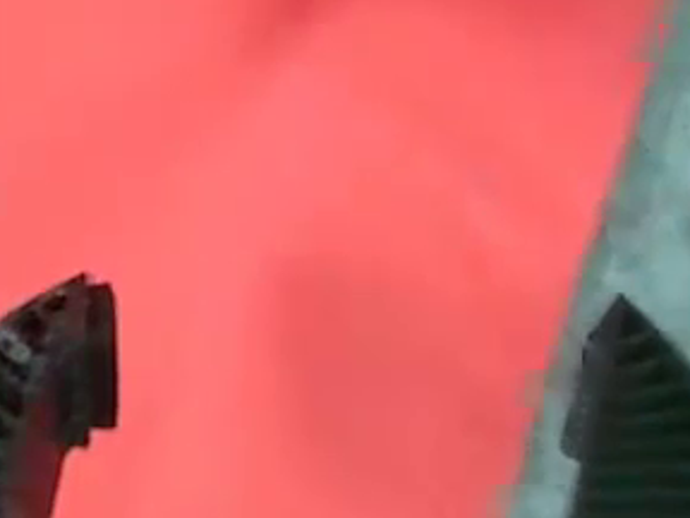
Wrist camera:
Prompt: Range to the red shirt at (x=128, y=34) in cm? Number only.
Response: 16.6

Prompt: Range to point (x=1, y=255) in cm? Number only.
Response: 18.3

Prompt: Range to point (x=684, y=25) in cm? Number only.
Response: 17.3

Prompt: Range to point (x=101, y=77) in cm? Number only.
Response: 16.9

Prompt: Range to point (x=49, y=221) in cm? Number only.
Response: 18.1

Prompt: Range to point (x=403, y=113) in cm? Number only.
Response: 17.6

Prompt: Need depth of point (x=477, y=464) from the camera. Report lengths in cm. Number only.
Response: 20.8

